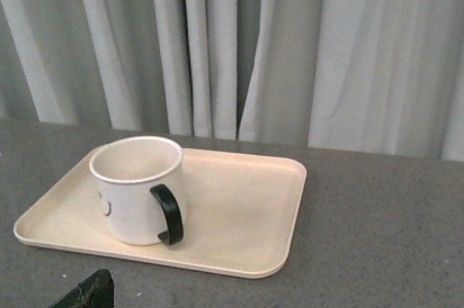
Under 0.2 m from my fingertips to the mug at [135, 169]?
nope
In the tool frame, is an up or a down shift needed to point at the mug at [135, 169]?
down
